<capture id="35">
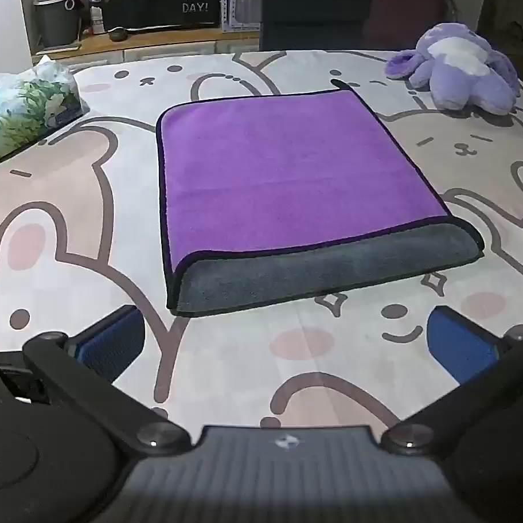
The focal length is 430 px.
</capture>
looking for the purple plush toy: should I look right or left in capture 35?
Right.

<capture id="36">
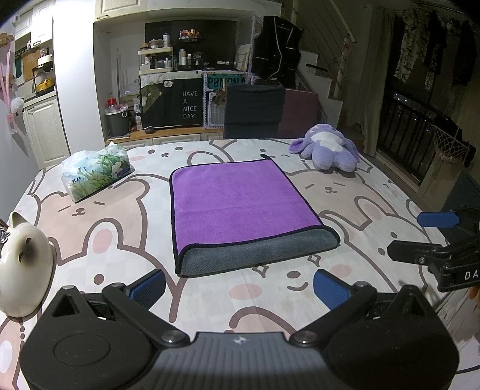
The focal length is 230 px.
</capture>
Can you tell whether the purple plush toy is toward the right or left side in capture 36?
Right.

